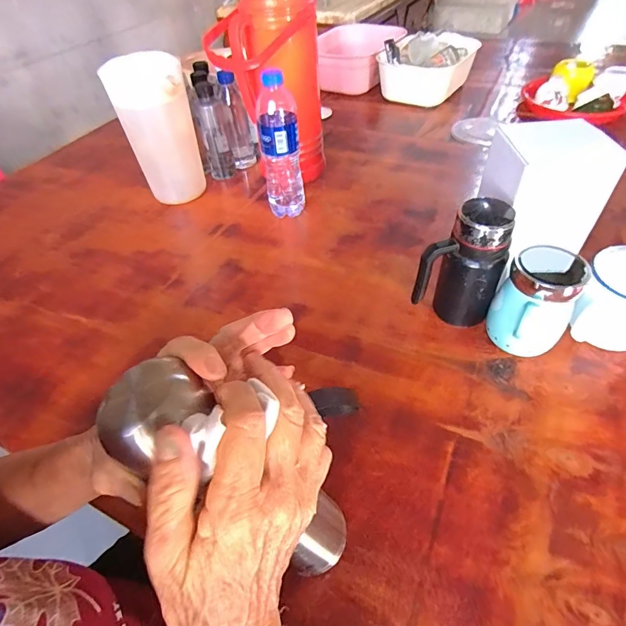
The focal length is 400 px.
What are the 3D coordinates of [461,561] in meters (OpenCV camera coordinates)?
(0.132, 0.220, 0.356)

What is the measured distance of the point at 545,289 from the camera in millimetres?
429

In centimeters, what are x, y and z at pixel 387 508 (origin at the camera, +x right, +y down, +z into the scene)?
(7.2, 18.7, 38.4)

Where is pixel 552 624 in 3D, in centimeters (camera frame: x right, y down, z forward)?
(19.2, 25.0, 32.3)

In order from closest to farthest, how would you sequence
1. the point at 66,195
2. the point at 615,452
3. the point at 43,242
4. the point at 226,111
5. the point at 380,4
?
the point at 615,452 → the point at 43,242 → the point at 66,195 → the point at 226,111 → the point at 380,4

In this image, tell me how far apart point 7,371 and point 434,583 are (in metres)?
0.563

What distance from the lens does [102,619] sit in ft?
0.929

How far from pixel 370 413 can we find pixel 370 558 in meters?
0.145

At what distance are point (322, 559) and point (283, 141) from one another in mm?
563

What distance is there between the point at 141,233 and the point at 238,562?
677 mm

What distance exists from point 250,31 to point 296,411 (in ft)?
2.196

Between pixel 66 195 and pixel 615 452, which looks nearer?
pixel 615 452

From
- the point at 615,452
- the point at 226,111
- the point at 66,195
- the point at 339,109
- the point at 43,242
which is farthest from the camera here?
the point at 339,109

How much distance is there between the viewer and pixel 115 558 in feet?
1.498

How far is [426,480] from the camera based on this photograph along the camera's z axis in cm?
39.7

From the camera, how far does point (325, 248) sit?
2.178 feet

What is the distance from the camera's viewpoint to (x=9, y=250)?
72.6 cm

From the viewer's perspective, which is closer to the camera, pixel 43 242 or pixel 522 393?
pixel 522 393

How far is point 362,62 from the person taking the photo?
1.105 m

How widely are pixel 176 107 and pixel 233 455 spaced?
68.7cm

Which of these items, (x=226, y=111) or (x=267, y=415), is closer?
(x=267, y=415)

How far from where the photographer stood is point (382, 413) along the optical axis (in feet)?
1.496

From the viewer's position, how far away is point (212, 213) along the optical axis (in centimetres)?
76.5
